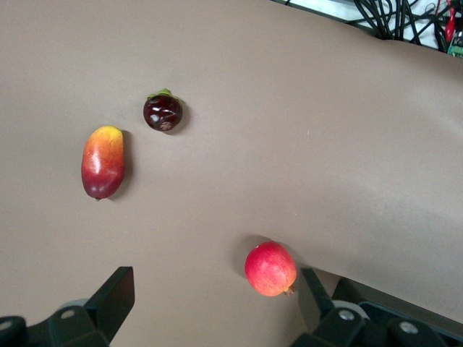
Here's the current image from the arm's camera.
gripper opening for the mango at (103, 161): 6.4 cm
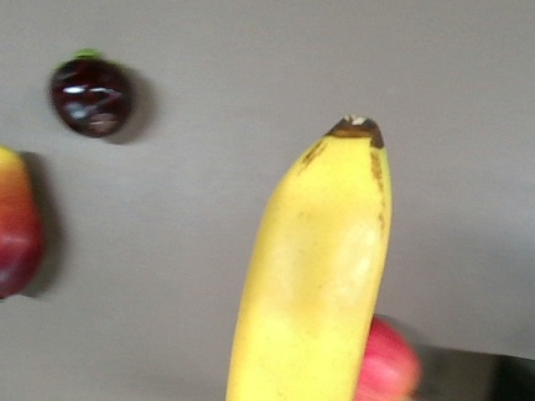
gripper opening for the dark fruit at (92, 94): 5.9 cm
